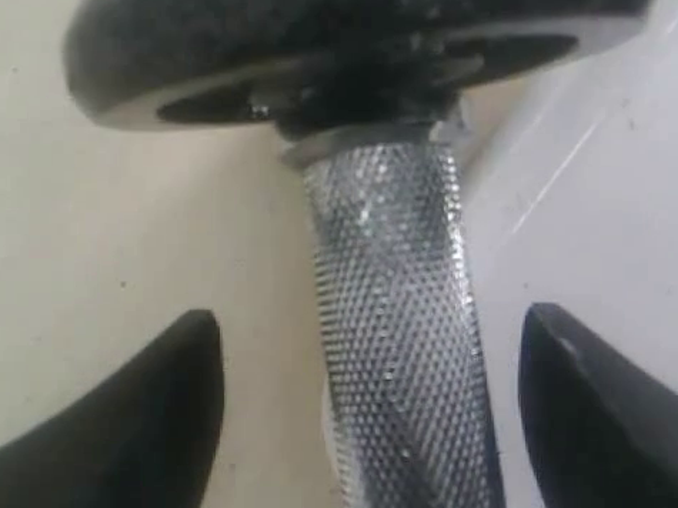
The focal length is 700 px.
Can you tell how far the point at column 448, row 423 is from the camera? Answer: The camera's distance to the point at column 448, row 423 comes out to 4.0 inches.
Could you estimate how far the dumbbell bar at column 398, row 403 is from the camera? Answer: In this image, the depth of the dumbbell bar at column 398, row 403 is roughly 4.0 inches.
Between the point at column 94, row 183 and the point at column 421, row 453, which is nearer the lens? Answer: Between the point at column 421, row 453 and the point at column 94, row 183, the one that comes first in depth is the point at column 421, row 453.
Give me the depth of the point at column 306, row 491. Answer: The estimated depth of the point at column 306, row 491 from the camera is 6.0 inches.
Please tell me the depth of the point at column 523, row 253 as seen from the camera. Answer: The estimated depth of the point at column 523, row 253 from the camera is 6.0 inches.
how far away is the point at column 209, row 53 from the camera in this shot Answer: In camera coordinates, the point at column 209, row 53 has a depth of 3.0 inches.
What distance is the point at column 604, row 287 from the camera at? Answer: The camera's distance to the point at column 604, row 287 comes out to 5.9 inches.
